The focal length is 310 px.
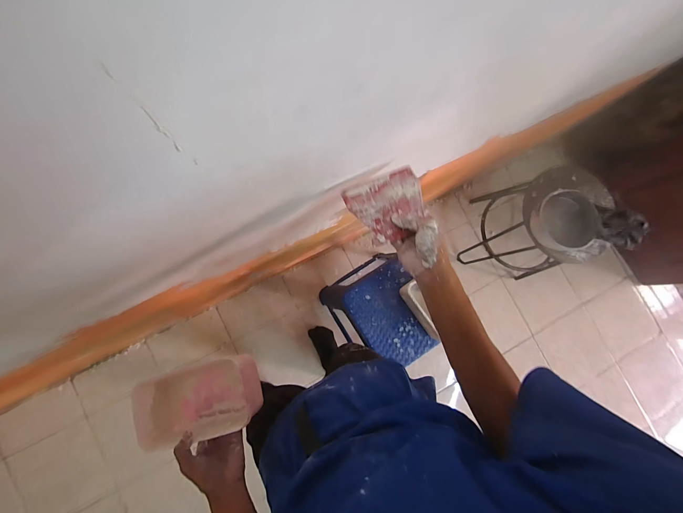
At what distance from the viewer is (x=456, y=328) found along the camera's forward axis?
415 millimetres

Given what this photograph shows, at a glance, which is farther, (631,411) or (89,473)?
(631,411)

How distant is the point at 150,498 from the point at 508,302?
1.693 meters

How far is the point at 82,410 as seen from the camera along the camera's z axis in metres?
1.146

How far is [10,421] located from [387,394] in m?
1.426

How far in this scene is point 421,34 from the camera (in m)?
1.099

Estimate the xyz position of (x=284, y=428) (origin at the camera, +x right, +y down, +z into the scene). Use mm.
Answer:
(-96, 289, 516)

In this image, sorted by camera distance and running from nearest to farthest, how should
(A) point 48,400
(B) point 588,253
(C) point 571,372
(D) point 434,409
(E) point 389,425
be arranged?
(E) point 389,425, (D) point 434,409, (B) point 588,253, (A) point 48,400, (C) point 571,372

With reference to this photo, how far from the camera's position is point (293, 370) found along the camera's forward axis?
1.243m

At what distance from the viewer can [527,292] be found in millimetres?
1395

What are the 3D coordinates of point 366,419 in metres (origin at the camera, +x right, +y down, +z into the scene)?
(0.033, 0.218, 0.408)

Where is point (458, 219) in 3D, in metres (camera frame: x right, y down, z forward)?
(0.554, -0.175, 1.451)

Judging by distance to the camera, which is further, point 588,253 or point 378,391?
point 588,253

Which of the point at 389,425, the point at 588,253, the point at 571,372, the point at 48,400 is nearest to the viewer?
the point at 389,425

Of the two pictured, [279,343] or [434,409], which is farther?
[279,343]

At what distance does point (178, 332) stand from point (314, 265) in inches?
24.06

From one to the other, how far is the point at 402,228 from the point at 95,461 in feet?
4.844

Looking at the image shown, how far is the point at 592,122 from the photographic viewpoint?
1212 millimetres

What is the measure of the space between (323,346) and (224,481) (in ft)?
2.645

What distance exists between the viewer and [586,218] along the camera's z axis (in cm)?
90.3

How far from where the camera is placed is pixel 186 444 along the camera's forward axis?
0.447 m

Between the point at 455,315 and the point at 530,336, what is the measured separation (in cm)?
125.9

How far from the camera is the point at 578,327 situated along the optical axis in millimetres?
1433
